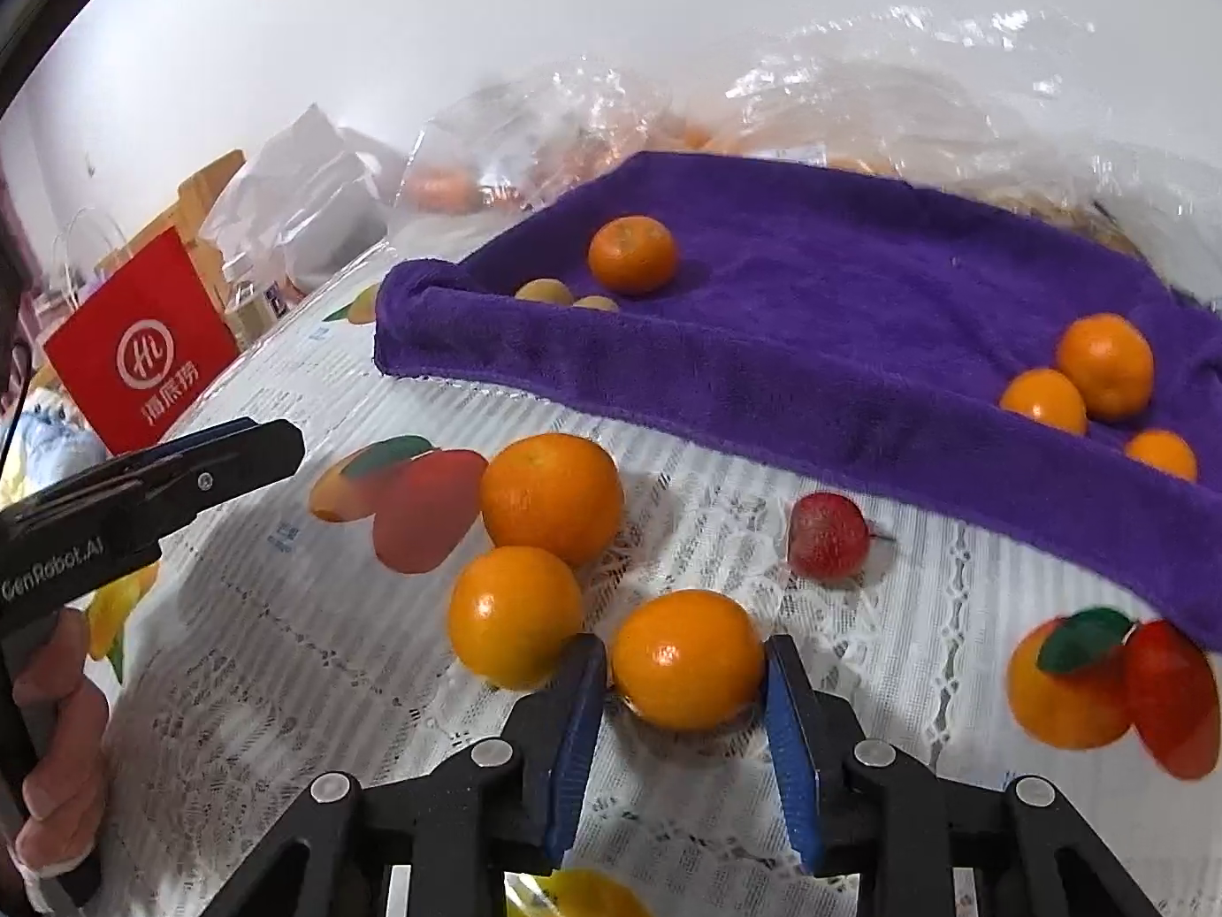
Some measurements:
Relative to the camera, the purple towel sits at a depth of 21.2 cm.
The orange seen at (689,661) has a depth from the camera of 10.3 cm.
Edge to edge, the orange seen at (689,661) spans 3.1 cm.
